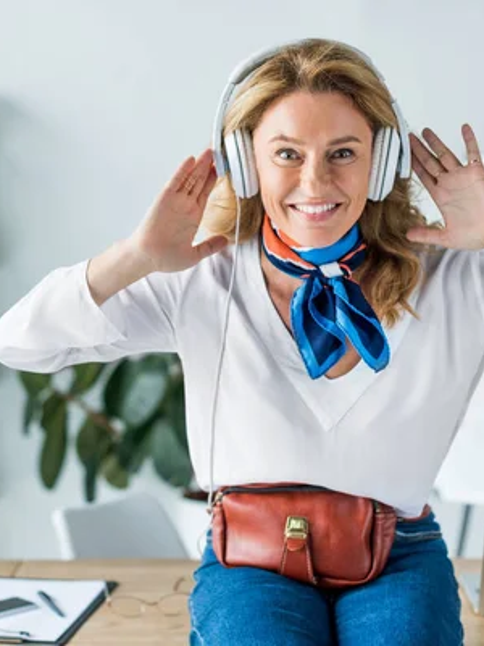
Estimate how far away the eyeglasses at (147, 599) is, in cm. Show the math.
Edge pixels: (106, 599), (188, 595)
True size ~ 14.1 cm
Size in the image = sqrt((188 - 106)**2 + (599 - 595)**2) = 82 px
Focal length ~ 1070 px
Depth = focal length * true size / size in the image = 1070 * 14.1 / 82 = 184.0 cm
